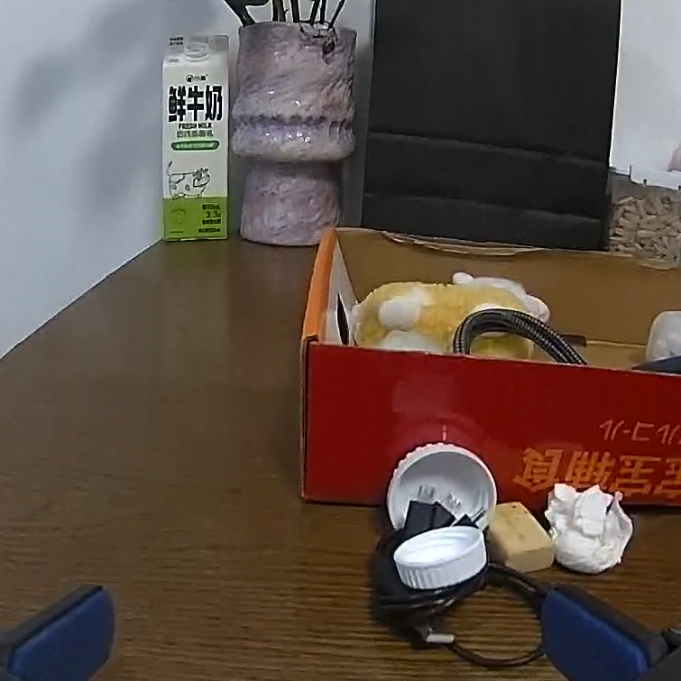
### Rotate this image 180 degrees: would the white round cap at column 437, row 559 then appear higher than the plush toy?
yes

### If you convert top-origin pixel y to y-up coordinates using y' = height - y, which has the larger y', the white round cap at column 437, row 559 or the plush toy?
the plush toy

